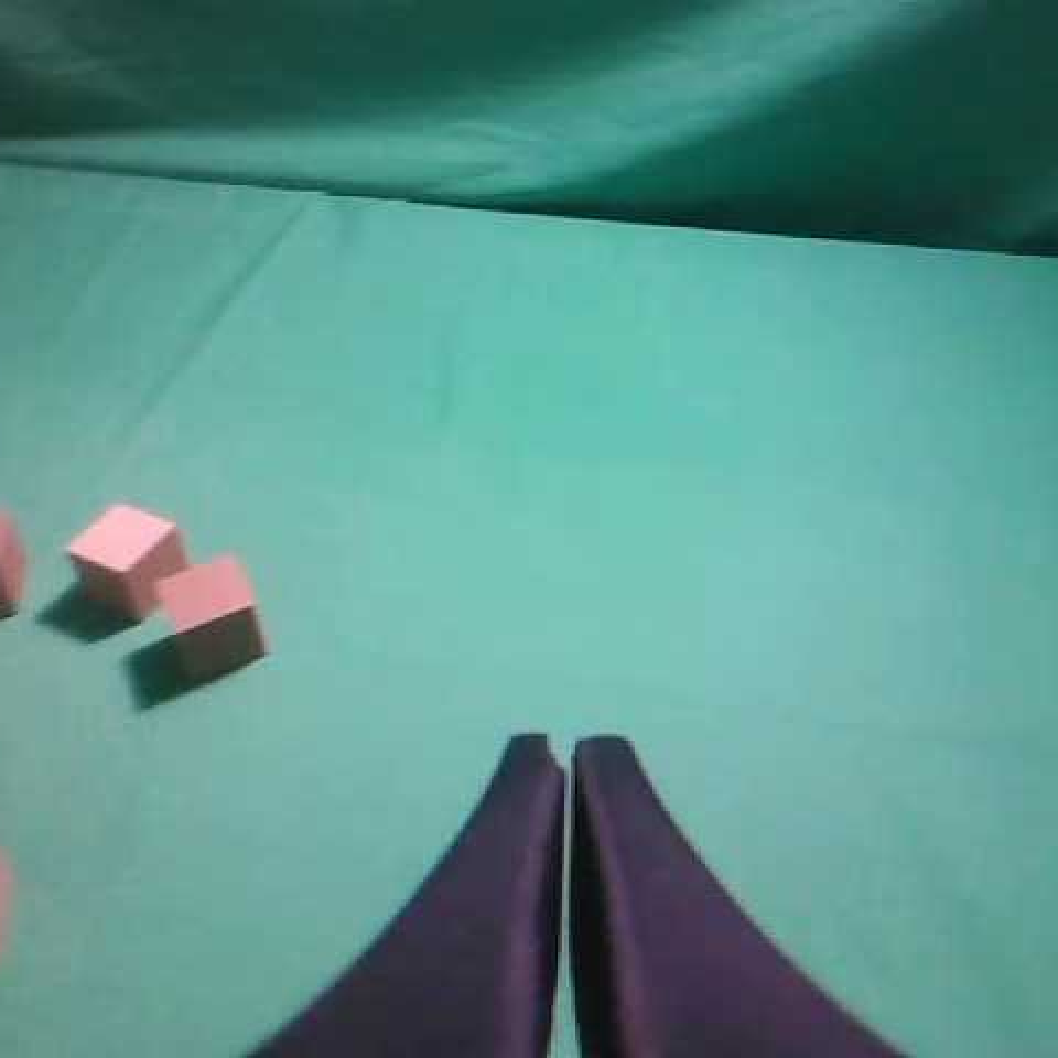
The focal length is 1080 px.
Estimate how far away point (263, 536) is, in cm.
46.7
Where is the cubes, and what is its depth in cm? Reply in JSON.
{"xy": [212, 613], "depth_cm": 39.9}
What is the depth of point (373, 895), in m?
0.344
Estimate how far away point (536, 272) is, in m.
0.626
